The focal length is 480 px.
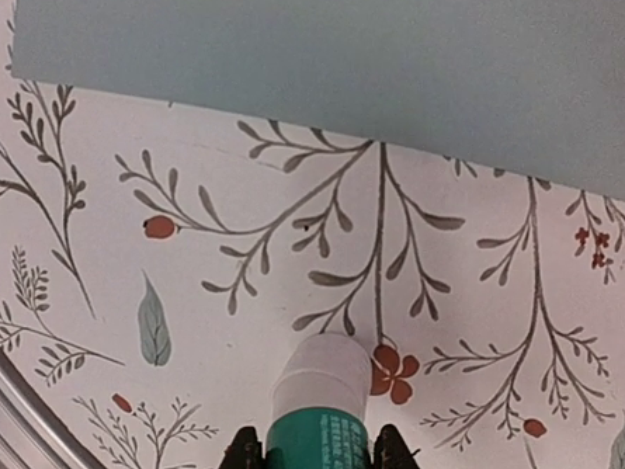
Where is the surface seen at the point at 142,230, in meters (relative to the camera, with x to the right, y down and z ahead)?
(-0.050, -0.001, 0.137)

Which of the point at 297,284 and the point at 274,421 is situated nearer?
the point at 274,421

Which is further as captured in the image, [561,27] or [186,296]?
[186,296]

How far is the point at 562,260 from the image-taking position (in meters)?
0.112

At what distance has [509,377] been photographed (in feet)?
0.403

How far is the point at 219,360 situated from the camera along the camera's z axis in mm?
141

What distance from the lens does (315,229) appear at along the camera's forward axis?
125 mm

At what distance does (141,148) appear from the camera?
5.14 inches

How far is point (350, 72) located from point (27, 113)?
0.109 metres

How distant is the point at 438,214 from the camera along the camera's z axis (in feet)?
0.383

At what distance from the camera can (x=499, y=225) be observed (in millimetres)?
114

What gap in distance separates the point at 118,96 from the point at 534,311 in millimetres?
131

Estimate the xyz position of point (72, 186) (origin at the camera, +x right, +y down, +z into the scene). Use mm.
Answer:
(-76, -14, 139)

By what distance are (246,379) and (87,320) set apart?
0.059m

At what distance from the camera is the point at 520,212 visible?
0.369 feet

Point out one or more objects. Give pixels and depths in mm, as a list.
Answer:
- glue stick (318, 421): 93 mm

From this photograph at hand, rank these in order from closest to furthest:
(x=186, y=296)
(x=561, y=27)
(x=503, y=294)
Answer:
(x=561, y=27)
(x=503, y=294)
(x=186, y=296)

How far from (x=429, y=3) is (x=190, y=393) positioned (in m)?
0.133
